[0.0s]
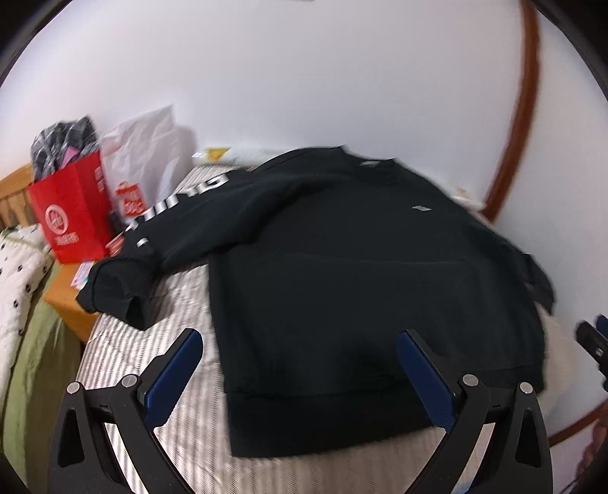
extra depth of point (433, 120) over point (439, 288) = 9 inches.
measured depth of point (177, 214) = 13 inches.
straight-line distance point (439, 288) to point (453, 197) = 20 inches.
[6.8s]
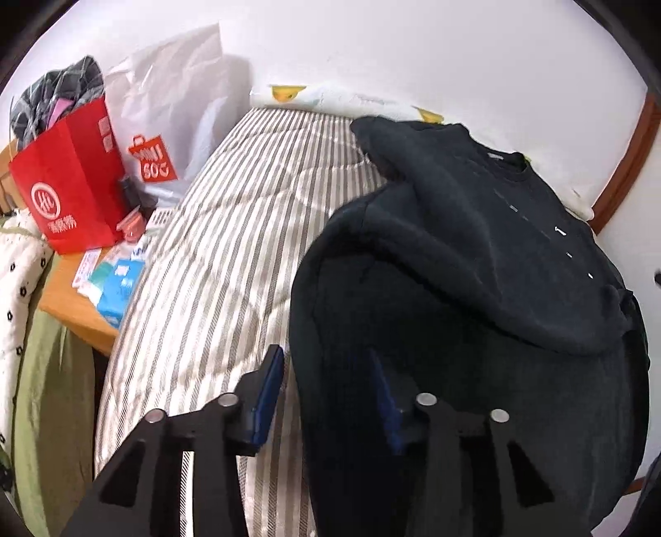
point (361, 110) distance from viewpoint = 13 inches.
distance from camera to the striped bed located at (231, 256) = 7 inches.
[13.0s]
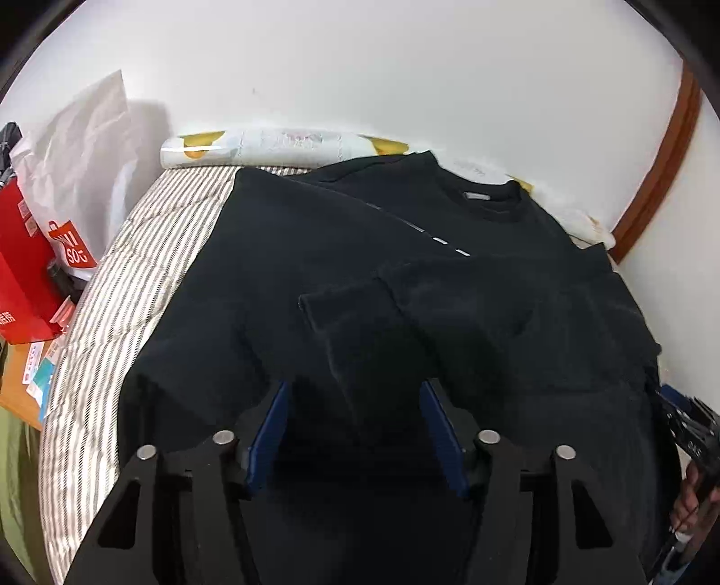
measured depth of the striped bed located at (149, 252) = 8 inches.
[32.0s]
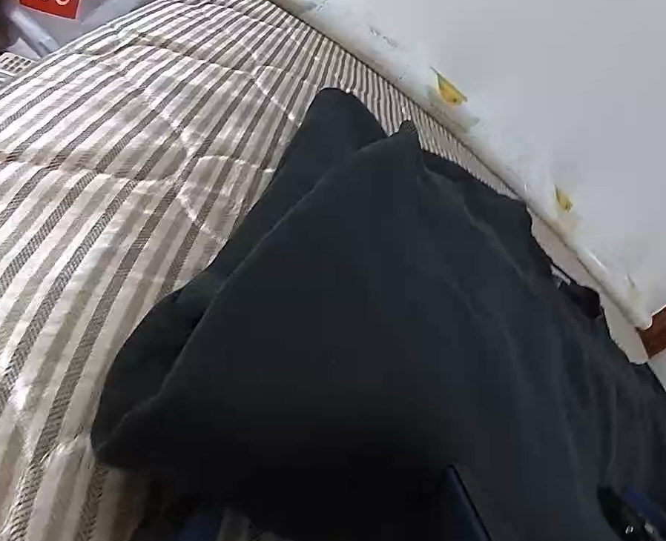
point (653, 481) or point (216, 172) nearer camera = Point (216, 172).
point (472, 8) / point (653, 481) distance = 22 inches.
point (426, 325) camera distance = 6 inches.
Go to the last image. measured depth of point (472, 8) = 20 inches.
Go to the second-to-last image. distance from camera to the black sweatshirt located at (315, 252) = 7 inches.
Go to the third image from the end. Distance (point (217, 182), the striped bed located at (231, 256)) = 4 inches.
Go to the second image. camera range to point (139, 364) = 5 inches.
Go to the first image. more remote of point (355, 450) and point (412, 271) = Point (412, 271).
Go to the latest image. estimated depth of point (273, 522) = 4 inches.
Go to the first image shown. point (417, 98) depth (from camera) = 19 inches.
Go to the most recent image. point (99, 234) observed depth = 6 inches.
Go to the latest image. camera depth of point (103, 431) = 4 inches.
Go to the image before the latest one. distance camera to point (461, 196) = 12 inches.
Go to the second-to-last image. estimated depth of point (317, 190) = 9 inches.
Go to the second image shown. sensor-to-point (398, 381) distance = 4 inches.
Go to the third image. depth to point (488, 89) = 11 inches.
